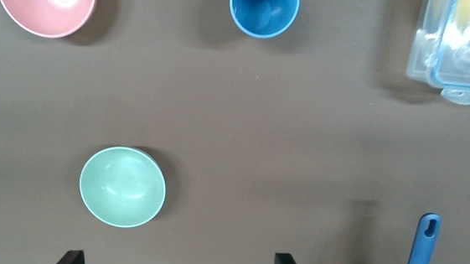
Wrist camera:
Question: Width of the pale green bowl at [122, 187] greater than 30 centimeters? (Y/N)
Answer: N.

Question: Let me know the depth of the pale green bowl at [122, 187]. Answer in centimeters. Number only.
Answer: 54.9

